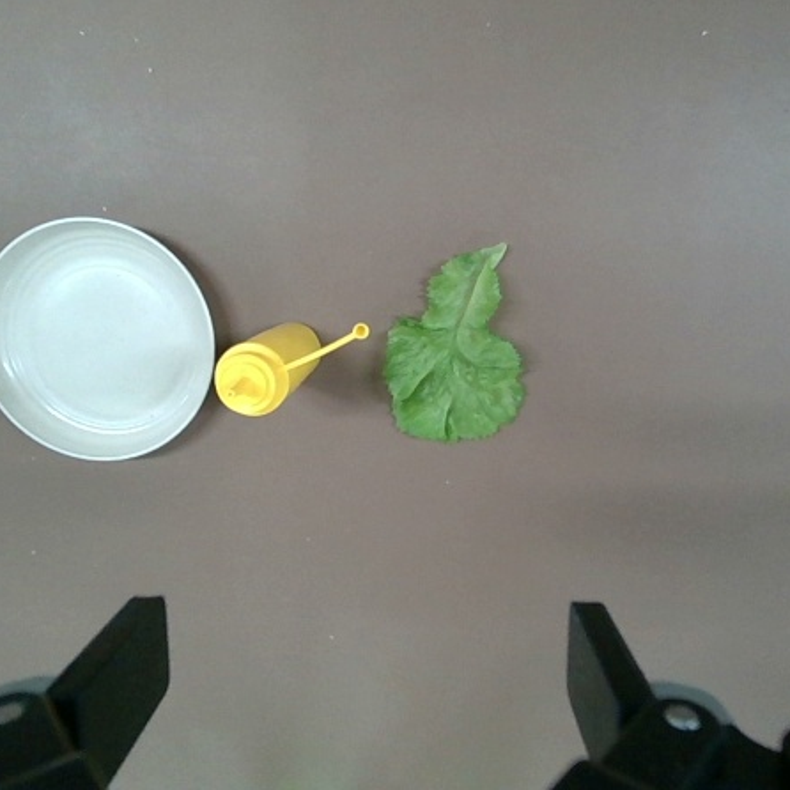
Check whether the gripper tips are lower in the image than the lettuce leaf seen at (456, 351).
yes
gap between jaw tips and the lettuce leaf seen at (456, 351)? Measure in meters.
0.399 meters
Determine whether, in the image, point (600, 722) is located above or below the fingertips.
below
